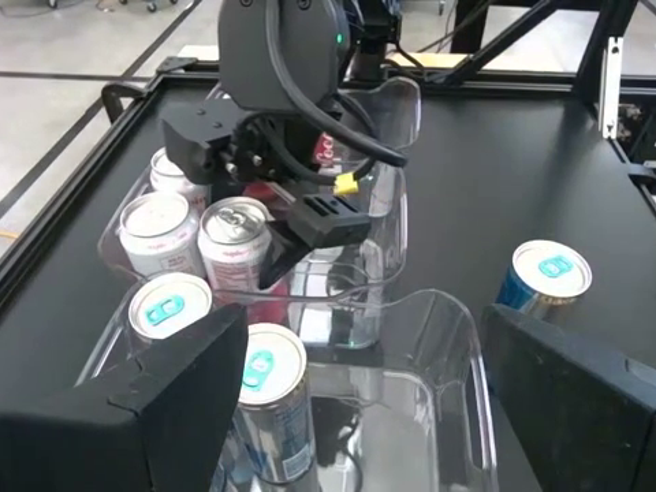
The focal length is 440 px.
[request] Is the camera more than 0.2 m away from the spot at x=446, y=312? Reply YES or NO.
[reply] YES
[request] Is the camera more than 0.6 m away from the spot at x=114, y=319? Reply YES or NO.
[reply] NO
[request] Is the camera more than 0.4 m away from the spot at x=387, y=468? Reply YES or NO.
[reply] NO
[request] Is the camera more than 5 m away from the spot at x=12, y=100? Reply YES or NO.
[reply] NO
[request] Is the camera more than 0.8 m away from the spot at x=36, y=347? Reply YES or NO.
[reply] NO
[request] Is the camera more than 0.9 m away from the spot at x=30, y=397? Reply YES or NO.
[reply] NO
